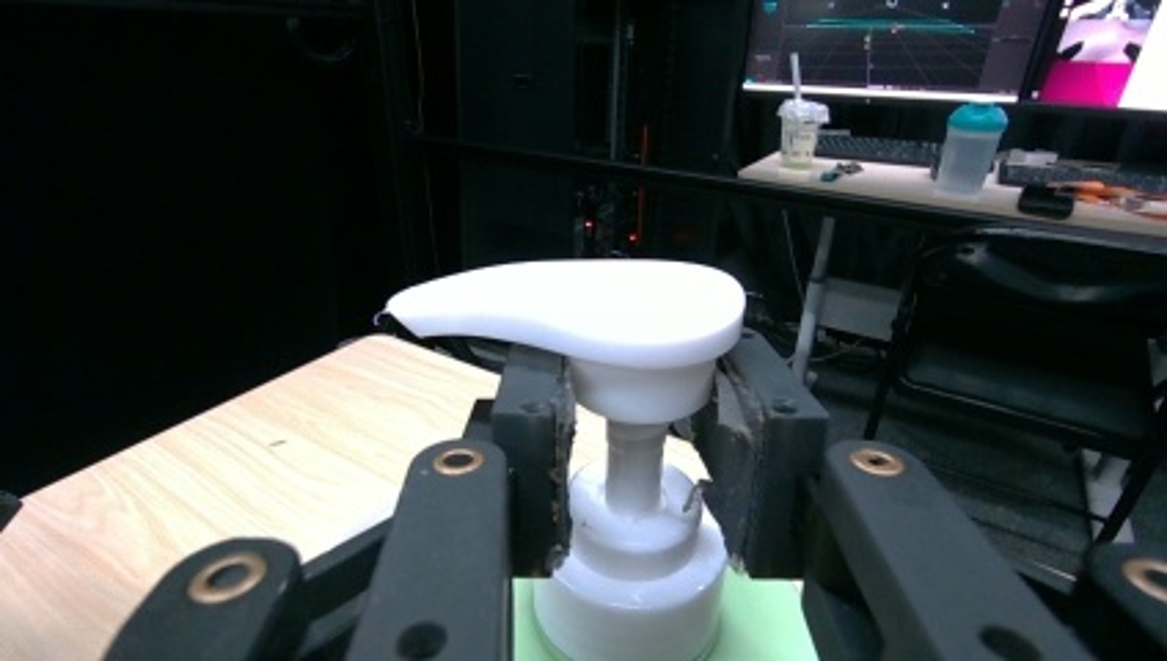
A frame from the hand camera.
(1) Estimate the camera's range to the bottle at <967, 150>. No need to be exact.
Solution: 1.04 meters.
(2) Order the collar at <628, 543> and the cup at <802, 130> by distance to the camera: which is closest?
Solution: The collar.
